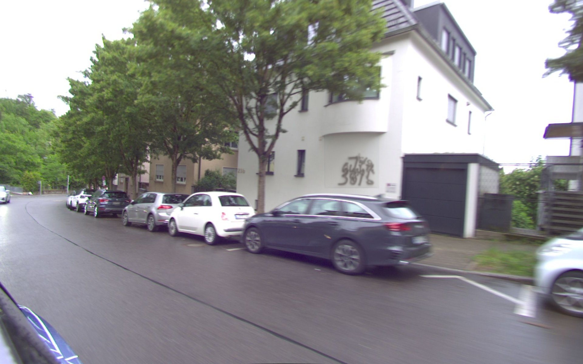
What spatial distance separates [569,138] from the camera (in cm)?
1322

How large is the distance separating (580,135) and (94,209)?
23441mm

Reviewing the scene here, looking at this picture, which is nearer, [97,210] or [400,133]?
[400,133]

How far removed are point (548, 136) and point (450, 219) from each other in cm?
778

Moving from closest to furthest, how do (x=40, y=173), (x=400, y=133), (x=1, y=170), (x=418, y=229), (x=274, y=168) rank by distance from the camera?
(x=418, y=229) → (x=400, y=133) → (x=274, y=168) → (x=1, y=170) → (x=40, y=173)

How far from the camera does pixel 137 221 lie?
469 inches

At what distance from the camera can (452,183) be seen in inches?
402

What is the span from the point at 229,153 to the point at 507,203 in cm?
1512

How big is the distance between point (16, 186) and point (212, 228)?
76.3 m

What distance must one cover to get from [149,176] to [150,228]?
2656cm

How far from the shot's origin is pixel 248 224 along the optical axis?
739 cm

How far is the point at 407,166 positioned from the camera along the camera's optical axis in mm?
11041

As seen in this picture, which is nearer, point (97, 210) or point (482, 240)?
point (482, 240)

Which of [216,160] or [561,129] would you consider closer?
[561,129]

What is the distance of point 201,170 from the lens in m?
22.7

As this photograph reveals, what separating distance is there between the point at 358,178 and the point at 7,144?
79.7m

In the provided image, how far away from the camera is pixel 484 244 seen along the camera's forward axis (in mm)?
8639

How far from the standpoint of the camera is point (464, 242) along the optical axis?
9149mm

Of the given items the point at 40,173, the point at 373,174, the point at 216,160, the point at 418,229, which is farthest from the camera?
the point at 40,173

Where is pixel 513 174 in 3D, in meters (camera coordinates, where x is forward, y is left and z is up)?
(20.70, -15.51, 0.40)

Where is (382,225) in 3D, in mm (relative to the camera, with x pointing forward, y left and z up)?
(5136, -1623, -742)

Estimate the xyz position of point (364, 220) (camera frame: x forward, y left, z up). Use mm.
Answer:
(5422, -1393, -691)

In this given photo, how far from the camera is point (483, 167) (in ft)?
32.6
